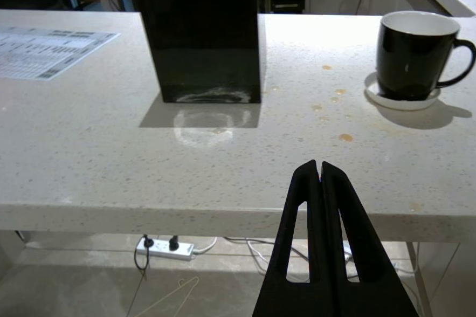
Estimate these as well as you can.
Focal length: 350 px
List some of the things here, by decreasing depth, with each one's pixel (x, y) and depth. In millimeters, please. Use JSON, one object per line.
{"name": "white power strip", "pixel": [160, 248], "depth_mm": 1334}
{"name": "white coaster", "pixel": [372, 90], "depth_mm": 492}

